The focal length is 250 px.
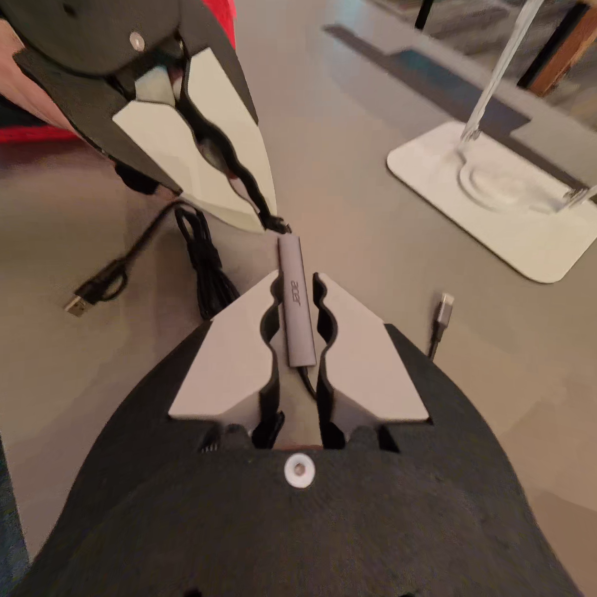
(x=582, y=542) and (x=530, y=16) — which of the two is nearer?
(x=582, y=542)

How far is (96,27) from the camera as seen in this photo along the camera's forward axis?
108 millimetres

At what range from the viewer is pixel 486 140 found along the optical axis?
0.340 metres

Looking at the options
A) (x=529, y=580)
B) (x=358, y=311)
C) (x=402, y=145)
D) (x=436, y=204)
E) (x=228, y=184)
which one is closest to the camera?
(x=529, y=580)

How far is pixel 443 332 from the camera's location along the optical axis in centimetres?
20.9

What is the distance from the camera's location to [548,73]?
1.770m

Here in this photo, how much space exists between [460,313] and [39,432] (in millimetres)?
326

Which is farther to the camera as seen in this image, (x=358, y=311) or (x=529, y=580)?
(x=358, y=311)

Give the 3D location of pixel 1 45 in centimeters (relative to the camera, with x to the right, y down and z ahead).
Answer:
(-14.0, -11.9, 11.8)

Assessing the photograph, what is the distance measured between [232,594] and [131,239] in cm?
26.1

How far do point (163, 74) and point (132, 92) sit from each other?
0.087 ft

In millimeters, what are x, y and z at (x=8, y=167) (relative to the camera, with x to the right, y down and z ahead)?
(-296, -134, 255)

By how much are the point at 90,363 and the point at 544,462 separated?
0.332m

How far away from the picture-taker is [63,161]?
26.6cm

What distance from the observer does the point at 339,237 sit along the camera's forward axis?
253 millimetres

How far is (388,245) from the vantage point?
0.253 meters

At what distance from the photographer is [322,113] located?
1.134 feet
